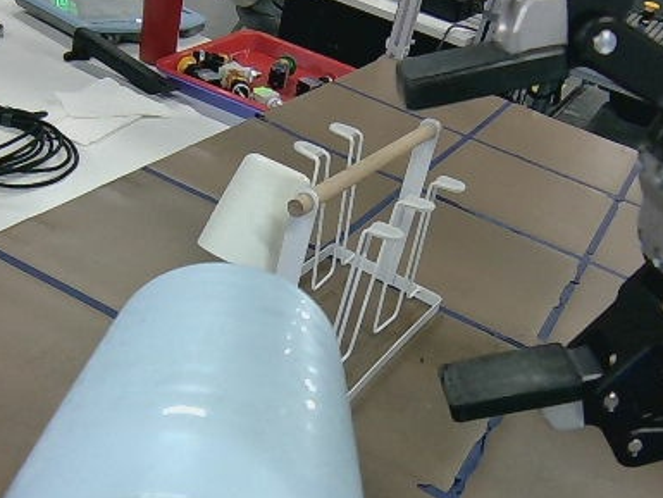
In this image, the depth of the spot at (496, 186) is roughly 110 centimetres.
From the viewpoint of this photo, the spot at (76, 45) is 133 centimetres away.
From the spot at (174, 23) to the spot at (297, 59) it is 25 centimetres.
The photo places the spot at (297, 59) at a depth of 153 centimetres.
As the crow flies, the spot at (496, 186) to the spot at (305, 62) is 57 centimetres.
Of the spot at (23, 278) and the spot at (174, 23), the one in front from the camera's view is the spot at (23, 278).
